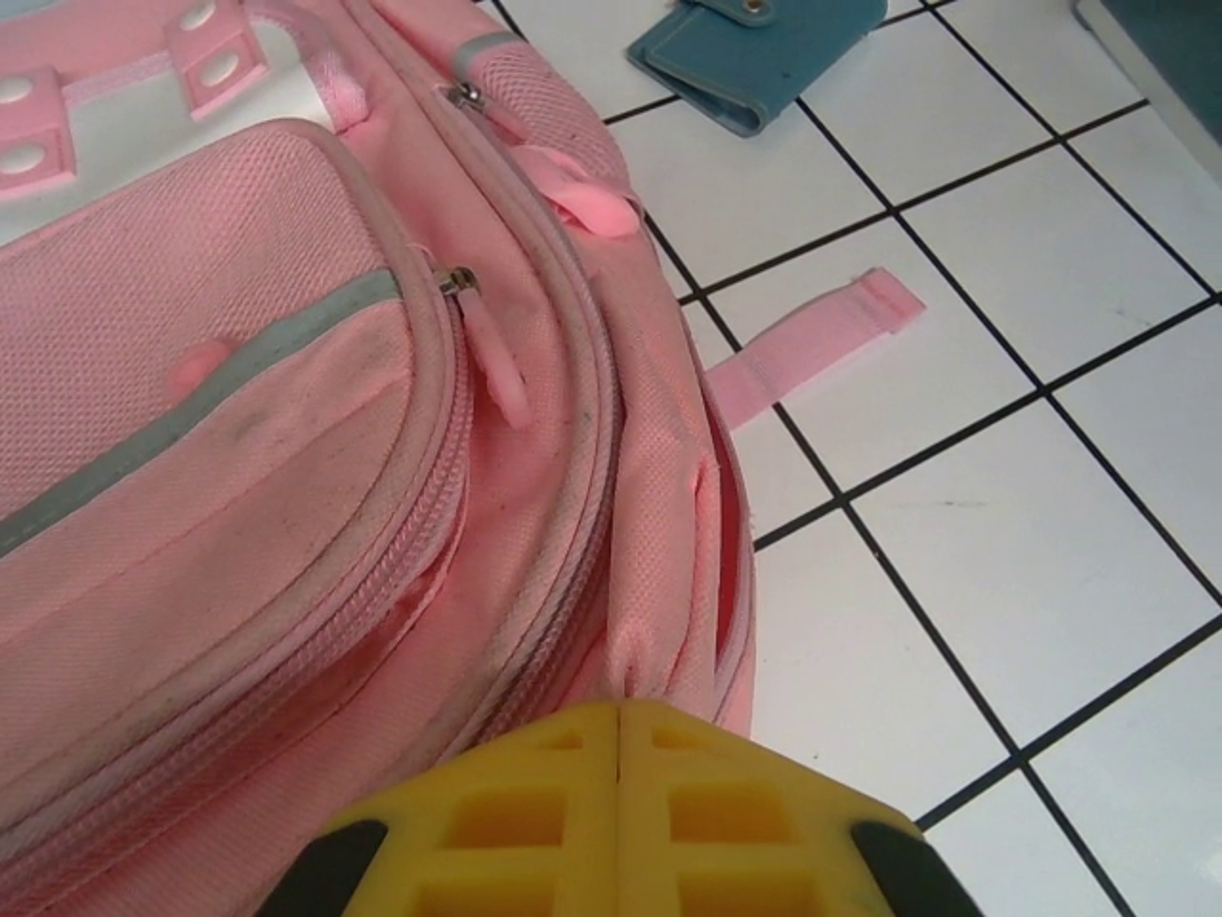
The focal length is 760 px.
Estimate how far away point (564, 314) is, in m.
0.139
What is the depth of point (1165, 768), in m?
0.240
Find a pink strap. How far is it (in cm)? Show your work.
Pixel: (837, 323)
Endpoints: (793, 311), (827, 367)
Span in pixels = sqrt((827 - 793)^2 + (367 - 311)^2) = 66 px
Physical span ≈ 2.7 cm
Distance = focal length * physical span / span in pixels = 760 * 2.7 / 66 = 31.1 cm
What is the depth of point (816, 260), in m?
0.315
